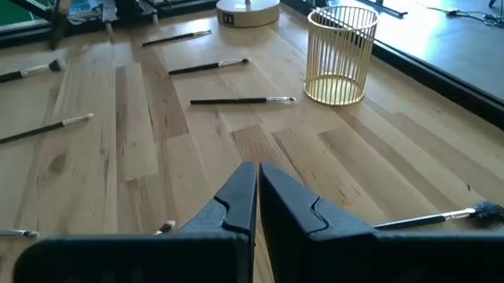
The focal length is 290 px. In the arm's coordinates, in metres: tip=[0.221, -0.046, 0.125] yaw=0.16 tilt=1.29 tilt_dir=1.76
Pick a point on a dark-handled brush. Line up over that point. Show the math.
Dark-handled brush: pixel (489, 215)
Where the gripper would land: below the image
Error right in the image ≈ 0.180 m
Error up in the image ≈ 0.065 m
Image right, in the arm's axes = (cos(yaw), sin(yaw)) = (cos(0.16), sin(0.16)) = (0.987, 0.159)
Image up, in the arm's axes = (-sin(yaw), cos(yaw)) = (-0.159, 0.987)
Move = error right × image right + error up × image up = 0.180 × (0.987, 0.159) + 0.065 × (-0.159, 0.987) = (0.167, 0.093) m
Target = tip + move = (0.221, -0.046) + (0.167, 0.093) = (0.388, 0.047) m
Length of the move = √(0.167² + 0.093²) = 0.191 m
Already lined up (within 0.02 m)? 0.191 ≥ 0.02, so no
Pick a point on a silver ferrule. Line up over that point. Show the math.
Silver ferrule: pixel (461, 214)
Where the gripper would land: below the image
Error right in the image ≈ 0.162 m
Error up in the image ≈ 0.068 m
Image right, in the arm's axes = (cos(yaw), sin(yaw)) = (cos(0.16), sin(0.16)) = (0.987, 0.159)
Image up, in the arm's axes = (-sin(yaw), cos(yaw)) = (-0.159, 0.987)
Move = error right × image right + error up × image up = 0.162 × (0.987, 0.159) + 0.068 × (-0.159, 0.987) = (0.149, 0.093) m
Target = tip + move = (0.221, -0.046) + (0.149, 0.093) = (0.370, 0.047) m
Length of the move = √(0.149² + 0.093²) = 0.176 m
Already lined up (within 0.02 m)? 0.176 ≥ 0.02, so no
